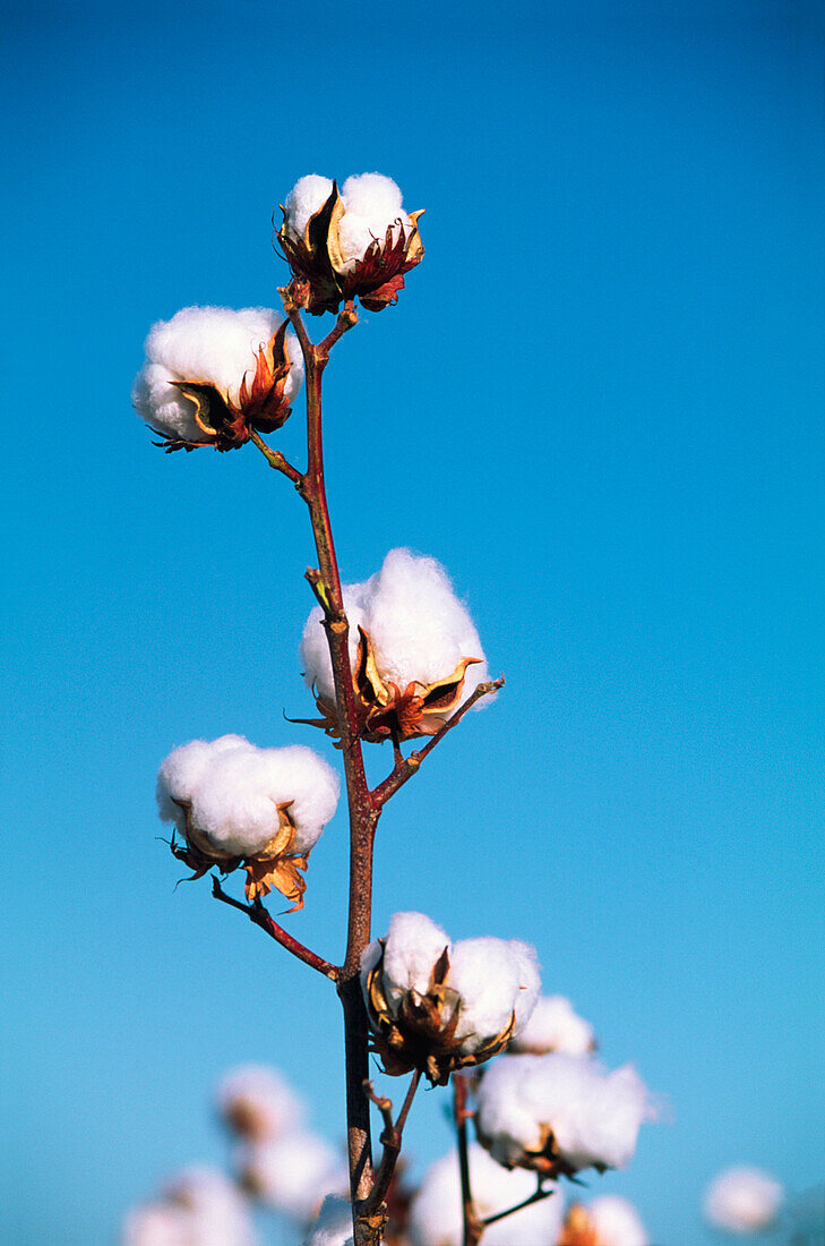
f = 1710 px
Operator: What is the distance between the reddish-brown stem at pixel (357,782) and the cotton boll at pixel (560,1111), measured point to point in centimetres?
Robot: 15.4 centimeters.
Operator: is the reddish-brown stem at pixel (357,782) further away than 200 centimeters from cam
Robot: No.
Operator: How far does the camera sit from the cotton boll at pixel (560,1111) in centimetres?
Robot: 67.6 centimeters.
